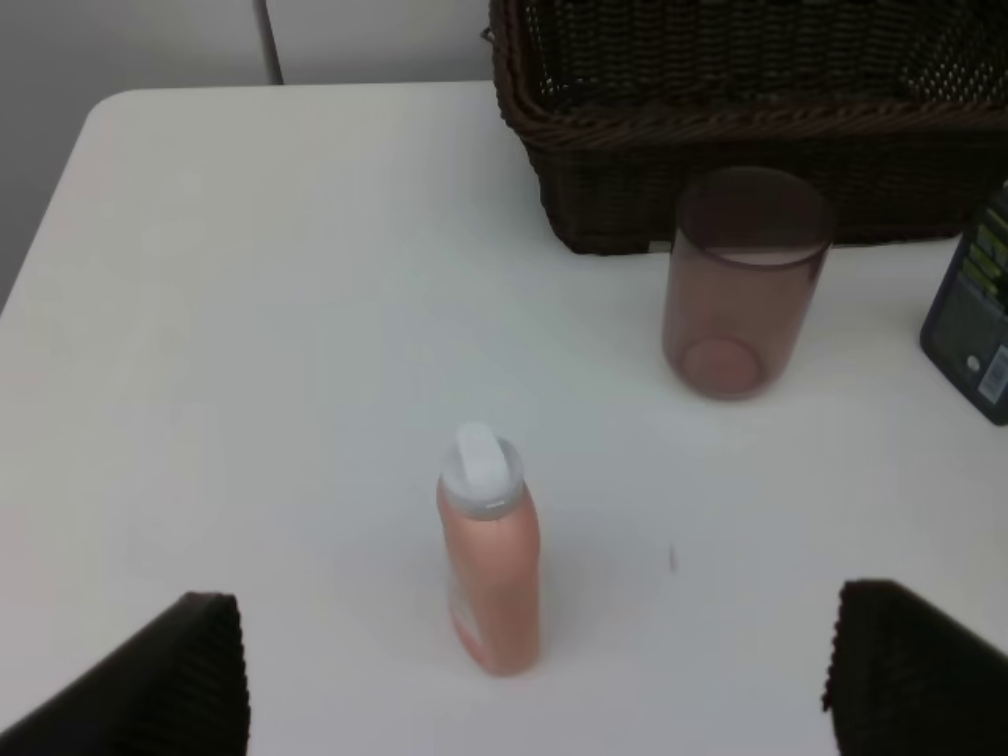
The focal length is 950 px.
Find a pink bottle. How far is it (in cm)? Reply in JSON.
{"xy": [492, 569], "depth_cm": 32.1}
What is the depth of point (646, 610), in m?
0.40
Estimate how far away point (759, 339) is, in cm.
43.4
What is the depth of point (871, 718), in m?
0.11
